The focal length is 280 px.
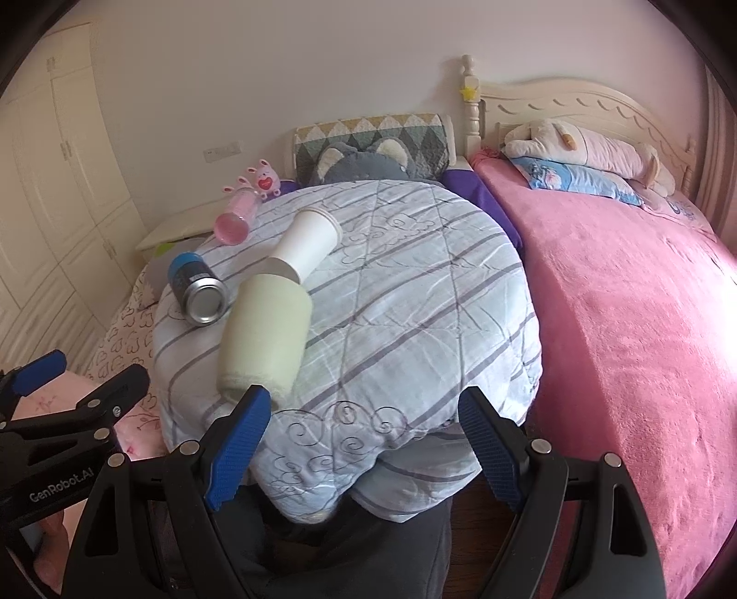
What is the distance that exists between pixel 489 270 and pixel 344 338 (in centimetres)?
19.3

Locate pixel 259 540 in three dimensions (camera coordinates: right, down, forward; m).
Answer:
(-0.165, 0.359, 0.329)

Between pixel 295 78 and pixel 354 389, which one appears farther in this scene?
pixel 295 78

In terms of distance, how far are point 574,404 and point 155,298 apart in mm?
1604

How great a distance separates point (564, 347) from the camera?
0.460 meters

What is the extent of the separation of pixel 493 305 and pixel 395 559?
328 mm

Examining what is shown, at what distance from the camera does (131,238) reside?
153.9 cm

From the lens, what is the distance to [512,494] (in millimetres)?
61

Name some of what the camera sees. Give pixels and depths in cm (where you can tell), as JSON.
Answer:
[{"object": "pale green cup", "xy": [265, 337], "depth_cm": 22.2}, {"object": "striped pale-blue quilt", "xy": [415, 295], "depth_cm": 30.3}, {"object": "pink cup", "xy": [237, 219], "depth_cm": 43.7}, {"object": "white paper cup", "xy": [307, 244], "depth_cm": 33.1}, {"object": "pink blanket", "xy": [622, 323]}]

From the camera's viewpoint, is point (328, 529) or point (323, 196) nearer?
point (328, 529)

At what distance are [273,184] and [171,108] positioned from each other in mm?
1028

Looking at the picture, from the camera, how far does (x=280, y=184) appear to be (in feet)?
3.558

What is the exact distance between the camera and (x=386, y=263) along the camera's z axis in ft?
1.156

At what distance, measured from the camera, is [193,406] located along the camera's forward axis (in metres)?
0.249

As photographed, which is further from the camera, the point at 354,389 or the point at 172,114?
the point at 172,114

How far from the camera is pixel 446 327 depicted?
0.266 metres

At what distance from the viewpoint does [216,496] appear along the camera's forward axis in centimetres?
6.0

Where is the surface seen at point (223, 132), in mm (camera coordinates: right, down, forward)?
(-766, -1008, 1184)
